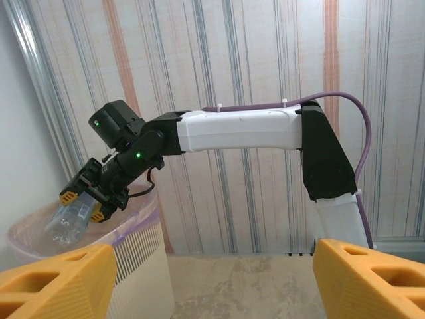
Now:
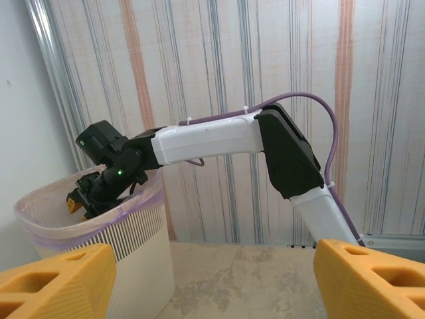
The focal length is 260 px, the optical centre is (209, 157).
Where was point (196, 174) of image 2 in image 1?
[191, 187]
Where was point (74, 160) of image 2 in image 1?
[65, 177]
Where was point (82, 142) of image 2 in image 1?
moved
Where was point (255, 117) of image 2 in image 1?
moved
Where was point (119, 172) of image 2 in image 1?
moved
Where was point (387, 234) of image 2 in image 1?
[382, 237]
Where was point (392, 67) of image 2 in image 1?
[377, 75]
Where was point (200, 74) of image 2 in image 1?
[191, 88]
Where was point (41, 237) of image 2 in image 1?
hidden
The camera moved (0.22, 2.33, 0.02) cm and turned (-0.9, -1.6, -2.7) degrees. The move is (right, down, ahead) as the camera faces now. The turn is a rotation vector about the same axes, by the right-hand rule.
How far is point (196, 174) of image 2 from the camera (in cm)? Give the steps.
Match in image 1: (191, 187)
Lens distortion: small
With the camera's turn undone = (191, 187) rotated by (0.9, 1.6, 2.7) degrees = (197, 182)
Parallax in y = 182 - 174 = 8 px, too small to triangulate
Depth ≈ 79.0 cm
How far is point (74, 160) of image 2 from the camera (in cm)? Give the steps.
Match in image 1: (65, 177)
Lens distortion: small
With the camera's turn undone = (65, 177) rotated by (0.9, 1.6, 2.7) degrees = (74, 166)
Parallax in y = 166 - 160 = 6 px, too small to triangulate
Depth ≈ 89.7 cm
